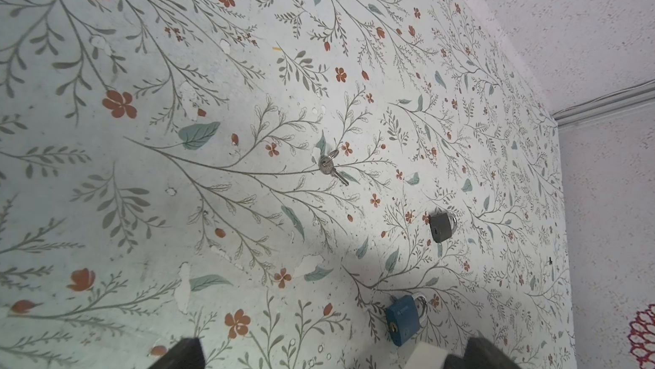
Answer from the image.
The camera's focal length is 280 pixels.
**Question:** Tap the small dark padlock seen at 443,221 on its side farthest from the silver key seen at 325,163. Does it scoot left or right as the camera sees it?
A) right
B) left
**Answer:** B) left

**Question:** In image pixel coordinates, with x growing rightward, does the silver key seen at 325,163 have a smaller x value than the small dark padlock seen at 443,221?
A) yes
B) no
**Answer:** A) yes

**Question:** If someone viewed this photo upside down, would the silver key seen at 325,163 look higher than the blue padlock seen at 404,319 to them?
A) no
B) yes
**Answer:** A) no

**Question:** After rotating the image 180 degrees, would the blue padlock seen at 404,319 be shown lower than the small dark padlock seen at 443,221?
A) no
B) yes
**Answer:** A) no

